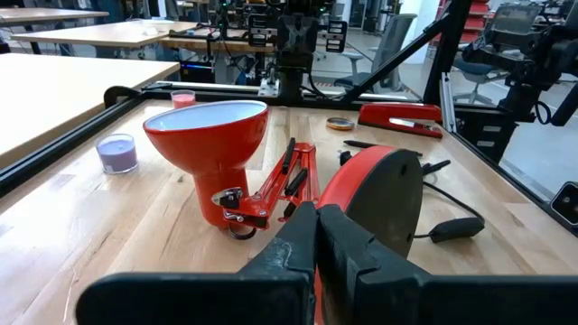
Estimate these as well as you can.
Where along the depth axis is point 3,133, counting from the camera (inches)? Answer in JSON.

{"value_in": 22.4}

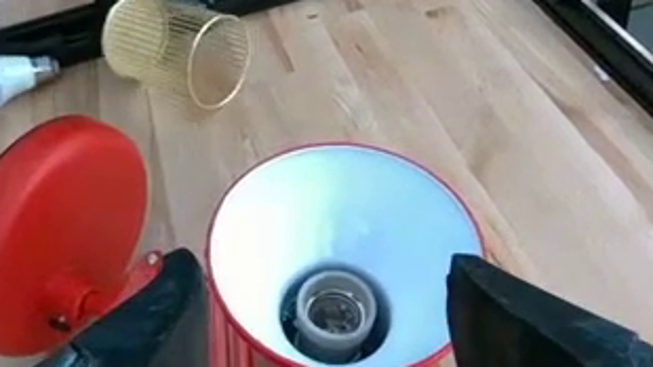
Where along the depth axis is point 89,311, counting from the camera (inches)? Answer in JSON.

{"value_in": 15.3}

